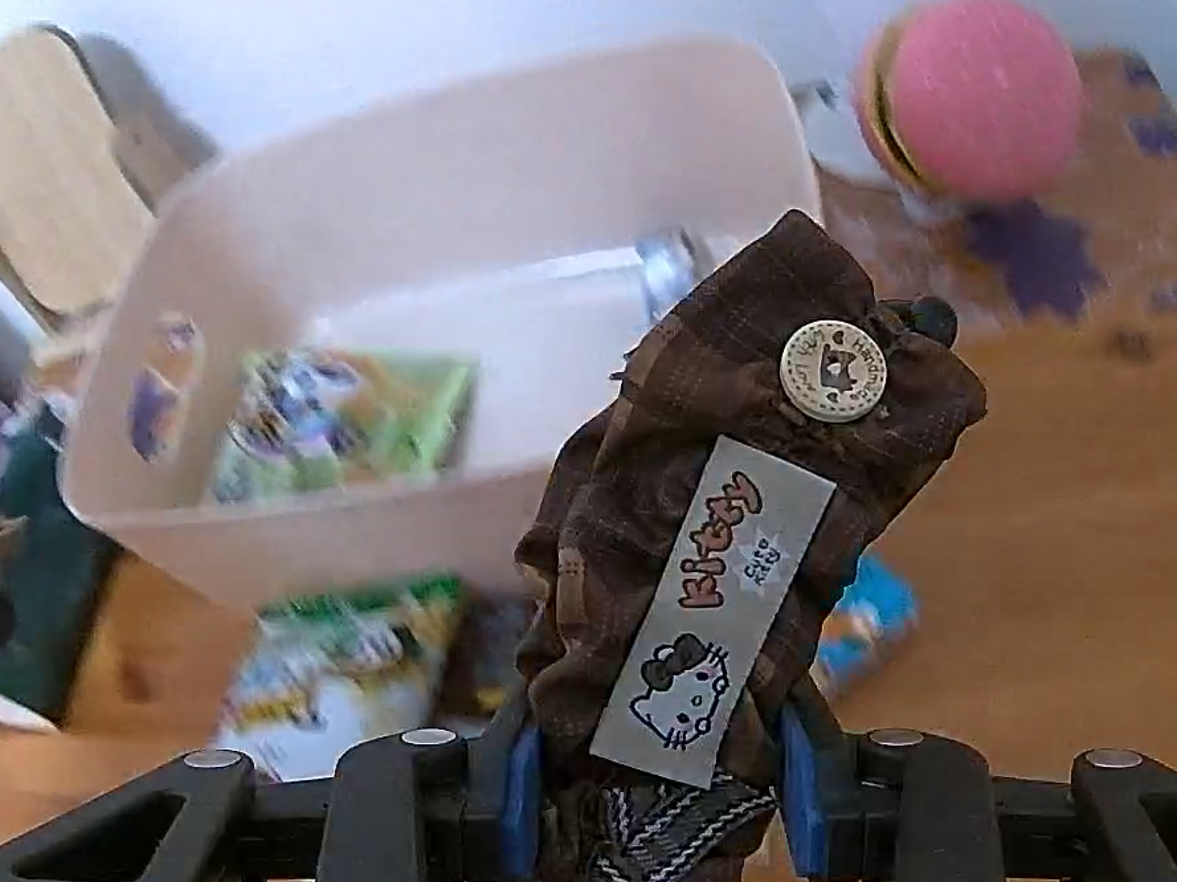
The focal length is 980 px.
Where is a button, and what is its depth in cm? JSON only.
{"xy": [829, 362], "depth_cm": 10.3}
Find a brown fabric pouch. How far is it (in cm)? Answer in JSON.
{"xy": [705, 374], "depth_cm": 10.4}
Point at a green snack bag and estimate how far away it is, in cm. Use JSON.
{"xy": [322, 416], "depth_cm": 44.3}
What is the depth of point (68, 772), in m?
0.412
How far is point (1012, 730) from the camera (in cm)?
32.2
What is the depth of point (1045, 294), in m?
0.416
